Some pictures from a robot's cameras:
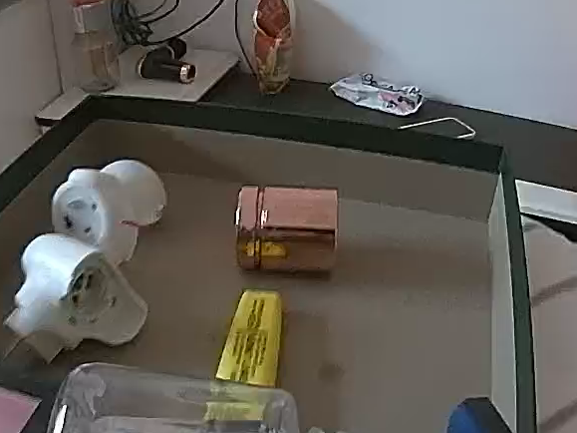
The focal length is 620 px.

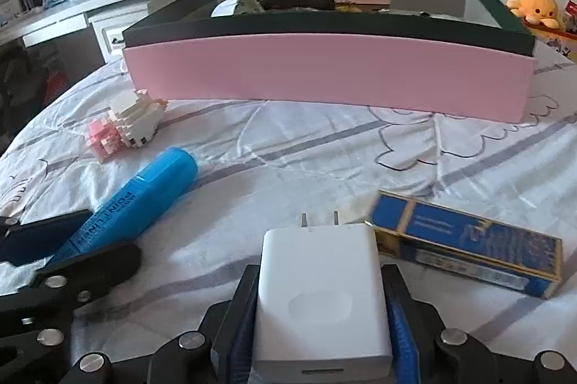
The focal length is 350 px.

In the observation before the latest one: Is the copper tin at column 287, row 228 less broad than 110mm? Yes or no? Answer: Yes.
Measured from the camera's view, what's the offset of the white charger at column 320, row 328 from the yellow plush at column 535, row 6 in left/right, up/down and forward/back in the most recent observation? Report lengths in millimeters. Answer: Left by 699mm, down by 629mm and back by 748mm.
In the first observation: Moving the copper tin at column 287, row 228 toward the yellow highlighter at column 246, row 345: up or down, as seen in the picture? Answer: Down.
